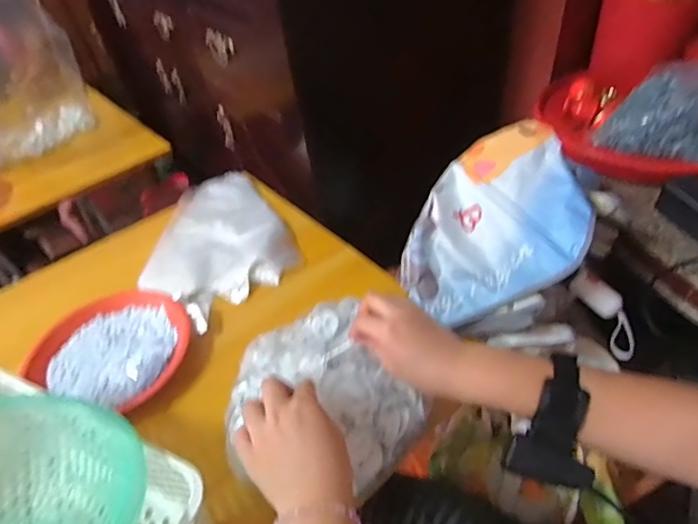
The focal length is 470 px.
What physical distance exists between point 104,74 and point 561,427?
1967mm

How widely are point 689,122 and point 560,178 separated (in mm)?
376

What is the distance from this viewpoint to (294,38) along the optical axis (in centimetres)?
103.0

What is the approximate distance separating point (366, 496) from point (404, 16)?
92.3 cm

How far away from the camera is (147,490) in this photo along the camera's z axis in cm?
49.9

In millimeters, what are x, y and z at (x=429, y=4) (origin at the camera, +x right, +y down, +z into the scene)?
(168, -531, 955)

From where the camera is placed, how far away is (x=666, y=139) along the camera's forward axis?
687 millimetres

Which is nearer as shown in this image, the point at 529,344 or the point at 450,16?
the point at 529,344

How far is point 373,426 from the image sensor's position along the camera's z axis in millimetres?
459

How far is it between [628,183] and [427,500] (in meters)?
0.590

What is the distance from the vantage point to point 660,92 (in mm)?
677

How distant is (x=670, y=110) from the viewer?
0.683 m

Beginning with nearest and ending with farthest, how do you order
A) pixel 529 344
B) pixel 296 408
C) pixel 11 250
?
pixel 296 408
pixel 529 344
pixel 11 250

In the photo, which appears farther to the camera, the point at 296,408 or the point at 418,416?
the point at 418,416

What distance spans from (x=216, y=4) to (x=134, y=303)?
51.0cm

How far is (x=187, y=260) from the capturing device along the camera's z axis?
2.420ft

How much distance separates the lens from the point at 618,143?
0.726m

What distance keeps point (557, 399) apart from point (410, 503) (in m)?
0.283

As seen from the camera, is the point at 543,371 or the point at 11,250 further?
the point at 11,250

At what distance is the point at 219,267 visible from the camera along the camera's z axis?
72.0 cm

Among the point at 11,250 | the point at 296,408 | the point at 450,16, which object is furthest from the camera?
the point at 11,250

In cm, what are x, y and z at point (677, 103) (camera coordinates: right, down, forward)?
(51.7, -24.9, 69.2)

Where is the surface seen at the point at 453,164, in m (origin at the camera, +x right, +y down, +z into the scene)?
(0.143, -0.133, 0.625)
